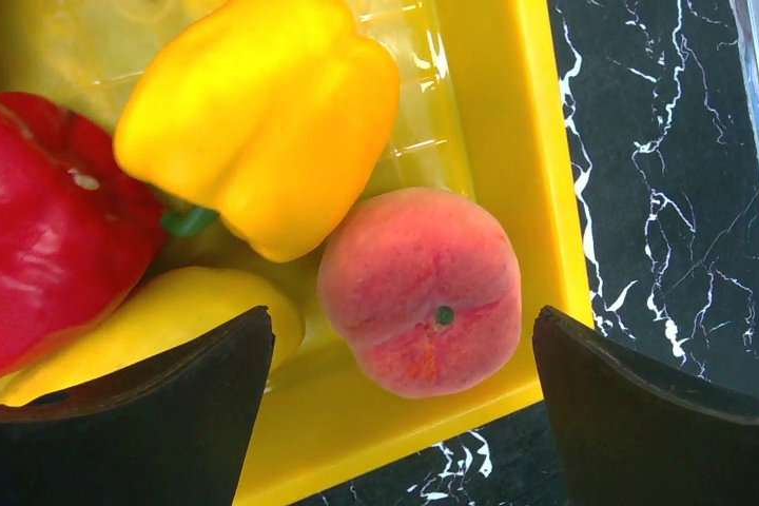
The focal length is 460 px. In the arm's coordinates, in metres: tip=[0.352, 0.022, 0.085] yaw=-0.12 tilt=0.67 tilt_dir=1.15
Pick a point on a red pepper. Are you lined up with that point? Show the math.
Red pepper: pixel (34, 227)
Going straight down, the gripper lands at: (401, 315)
Offset right in the image ≈ -0.099 m
Offset up in the image ≈ 0.033 m
Image right, in the arm's axes = (cos(yaw), sin(yaw)) = (cos(-0.12), sin(-0.12)) = (0.993, -0.120)
Image up, in the arm's axes = (-sin(yaw), cos(yaw)) = (0.120, 0.993)
Move = offset right · image right + offset up · image up = -0.099 · (0.993, -0.120) + 0.033 · (0.120, 0.993) = (-0.094, 0.045) m
Target = tip + move = (0.352, 0.022) + (-0.094, 0.045) = (0.258, 0.067) m
Length of the move = √((-0.094)² + 0.045²) = 0.104 m
Lined up (within 0.02 m)? 0.104 ≥ 0.02, so no
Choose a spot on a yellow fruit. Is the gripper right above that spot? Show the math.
Yellow fruit: pixel (160, 327)
Going straight down, the gripper lands at: (401, 315)
Offset right in the image ≈ -0.077 m
Offset up in the image ≈ -0.003 m
Image right, in the arm's axes = (cos(yaw), sin(yaw)) = (cos(-0.12), sin(-0.12)) = (0.993, -0.120)
Image up, in the arm's axes = (-sin(yaw), cos(yaw)) = (0.120, 0.993)
Move = offset right · image right + offset up · image up = -0.077 · (0.993, -0.120) + (-0.003) · (0.120, 0.993) = (-0.077, 0.006) m
Target = tip + move = (0.352, 0.022) + (-0.077, 0.006) = (0.275, 0.028) m
Length of the move = √((-0.077)² + 0.006²) = 0.077 m
Lined up (within 0.02 m)? 0.077 ≥ 0.02, so no
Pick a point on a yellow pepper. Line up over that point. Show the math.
Yellow pepper: pixel (266, 111)
Going straight down, the gripper lands at: (401, 315)
Offset right in the image ≈ -0.038 m
Offset up in the image ≈ 0.063 m
Image right, in the arm's axes = (cos(yaw), sin(yaw)) = (cos(-0.12), sin(-0.12)) = (0.993, -0.120)
Image up, in the arm's axes = (-sin(yaw), cos(yaw)) = (0.120, 0.993)
Move = offset right · image right + offset up · image up = -0.038 · (0.993, -0.120) + 0.063 · (0.120, 0.993) = (-0.030, 0.067) m
Target = tip + move = (0.352, 0.022) + (-0.030, 0.067) = (0.322, 0.089) m
Length of the move = √((-0.030)² + 0.067²) = 0.073 m
Lined up before moving (within 0.02 m)? 0.073 ≥ 0.02, so no
